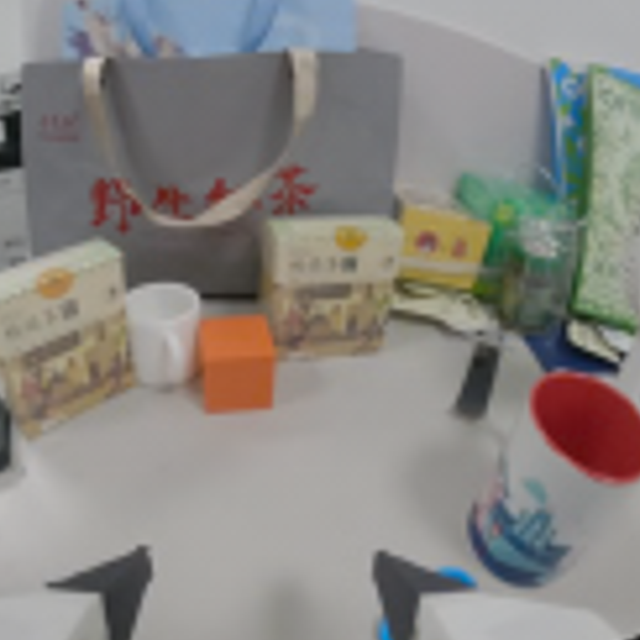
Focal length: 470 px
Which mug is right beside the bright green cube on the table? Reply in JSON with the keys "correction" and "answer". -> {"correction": "the cube is orange, not green", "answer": "the plain white mug"}
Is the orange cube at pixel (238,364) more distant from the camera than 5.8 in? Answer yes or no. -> yes
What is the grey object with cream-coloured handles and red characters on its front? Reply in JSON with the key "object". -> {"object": "bag"}
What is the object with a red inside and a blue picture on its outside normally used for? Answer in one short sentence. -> It is normally used for drinking.
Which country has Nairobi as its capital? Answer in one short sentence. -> Nairobi is the capital of Kenya.
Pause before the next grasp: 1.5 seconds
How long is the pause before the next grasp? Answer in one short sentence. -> The pause is 1.5 seconds long.
